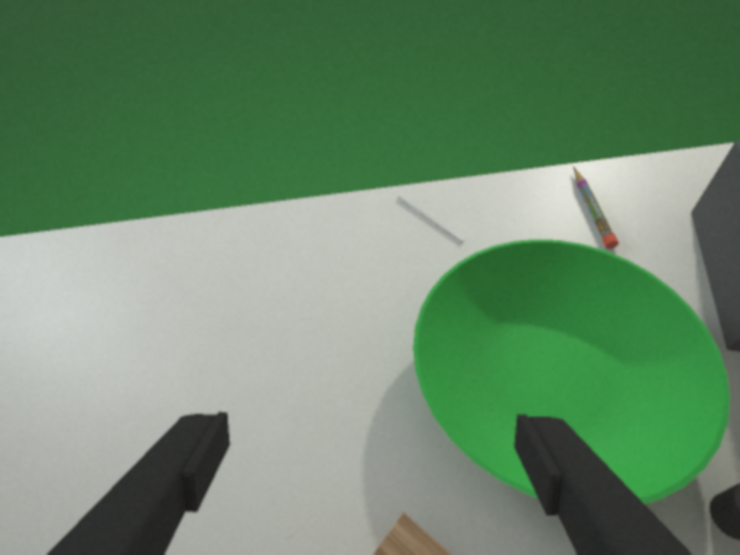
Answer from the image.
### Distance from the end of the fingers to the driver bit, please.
The fingertips are 0.350 metres from the driver bit.

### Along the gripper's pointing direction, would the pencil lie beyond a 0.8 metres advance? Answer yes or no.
no

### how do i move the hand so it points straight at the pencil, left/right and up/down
Move 0.190 metres to the right and 0.000 metres up to align with the pencil.

